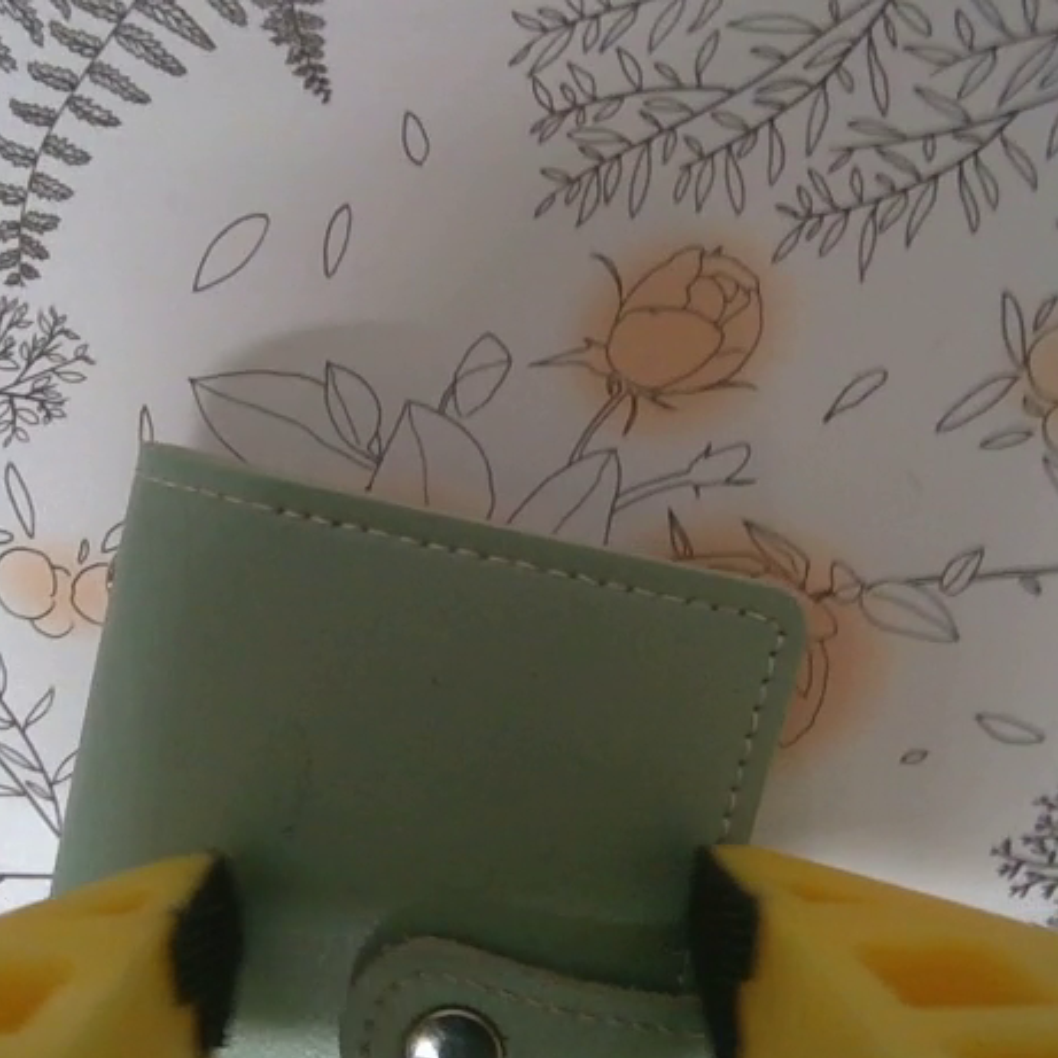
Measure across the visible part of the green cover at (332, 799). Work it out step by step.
Real size ≈ 6.5 cm
Endpoints: (82, 749), (689, 871)
Size in pixels = √((689 − 82)² + (871 − 749)²) = 619 px
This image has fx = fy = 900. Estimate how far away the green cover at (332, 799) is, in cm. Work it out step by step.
Distance = focal length × real size ÷ size in pixels = 900 × 6.5 ÷ 619 = 9.5 cm
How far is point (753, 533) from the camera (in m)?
0.107
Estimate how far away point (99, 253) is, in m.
0.112
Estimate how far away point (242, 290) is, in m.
0.111
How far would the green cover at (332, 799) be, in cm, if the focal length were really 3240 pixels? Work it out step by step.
Distance = focal length × real size ÷ size in pixels = 3240 × 6.5 ÷ 619 = 34.0 cm
